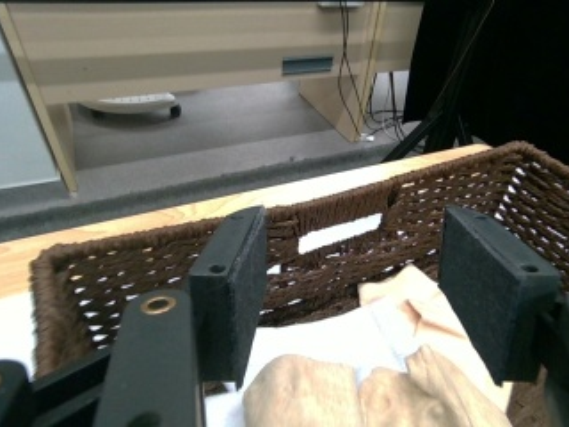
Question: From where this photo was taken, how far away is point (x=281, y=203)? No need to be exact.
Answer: approx. 45 centimetres

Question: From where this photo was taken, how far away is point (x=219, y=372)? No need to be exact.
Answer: approx. 8 centimetres

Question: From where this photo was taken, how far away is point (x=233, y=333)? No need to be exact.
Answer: approx. 7 centimetres

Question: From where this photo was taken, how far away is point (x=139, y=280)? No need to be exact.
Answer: approx. 24 centimetres

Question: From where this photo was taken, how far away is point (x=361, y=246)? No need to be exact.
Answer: approx. 31 centimetres

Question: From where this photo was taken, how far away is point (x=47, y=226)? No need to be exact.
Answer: approx. 133 centimetres

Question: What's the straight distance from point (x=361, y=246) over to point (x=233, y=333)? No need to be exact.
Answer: approx. 25 centimetres

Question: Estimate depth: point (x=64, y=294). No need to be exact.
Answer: approx. 21 centimetres

